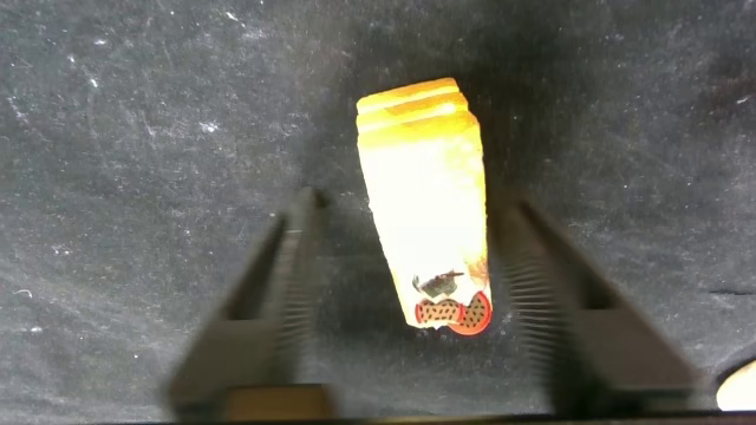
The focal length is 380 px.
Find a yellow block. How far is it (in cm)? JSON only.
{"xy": [418, 143], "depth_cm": 7.7}
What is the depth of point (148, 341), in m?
0.165
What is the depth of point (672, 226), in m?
0.131
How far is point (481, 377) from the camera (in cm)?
17.1
